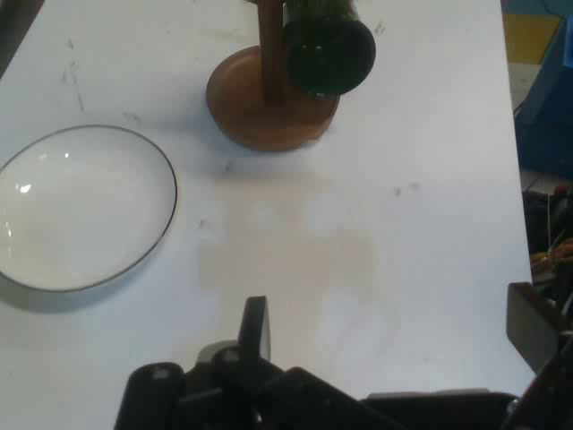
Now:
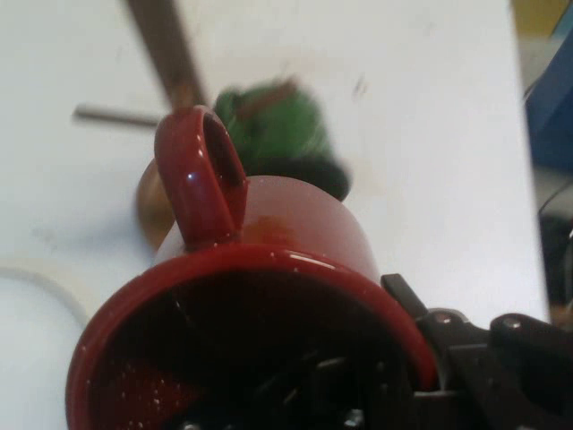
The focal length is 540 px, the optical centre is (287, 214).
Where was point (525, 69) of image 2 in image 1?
[512, 96]
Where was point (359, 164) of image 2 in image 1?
[373, 81]
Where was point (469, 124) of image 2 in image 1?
[459, 59]
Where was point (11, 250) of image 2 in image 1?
[100, 123]
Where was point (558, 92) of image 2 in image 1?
[539, 100]
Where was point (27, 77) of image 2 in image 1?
[116, 13]
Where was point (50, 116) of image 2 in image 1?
[133, 38]
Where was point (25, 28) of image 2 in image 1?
out of view
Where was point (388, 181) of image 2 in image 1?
[395, 93]
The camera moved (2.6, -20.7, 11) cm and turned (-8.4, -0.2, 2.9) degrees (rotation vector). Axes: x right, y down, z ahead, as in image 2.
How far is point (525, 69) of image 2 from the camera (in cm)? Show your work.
Match in image 1: (512, 96)
Lens distortion: small
Corrected for the turn = (512, 96) rotated by (8.4, 0.2, -2.9) degrees = (516, -3)
Disparity in y = -3 − 69 = -72 px
Pixels from centre = -3 − 214 = -217 px
Depth = (focal length × move down − pixels from centre × move ahead) ÷ disparity = (540 × (-20.7) − (-217) × 11) ÷ (-72) = (-11178 − (-2387)) ÷ (-72) = -8791 ÷ (-72) = 122.1 cm
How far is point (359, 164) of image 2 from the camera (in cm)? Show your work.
Match in image 1: (373, 81)
Lens distortion: small
Corrected for the turn = (373, 81) rotated by (8.4, 0.2, -2.9) degrees = (370, -11)
Disparity in y = -11 − 164 = -175 px
Pixels from centre = -11 − 214 = -225 px
Depth = (focal length × move down − pixels from centre × move ahead) ÷ disparity = (540 × (-20.7) − (-225) × 11) ÷ (-175) = (-11178 − (-2475)) ÷ (-175) = -8703 ÷ (-175) = 49.7 cm
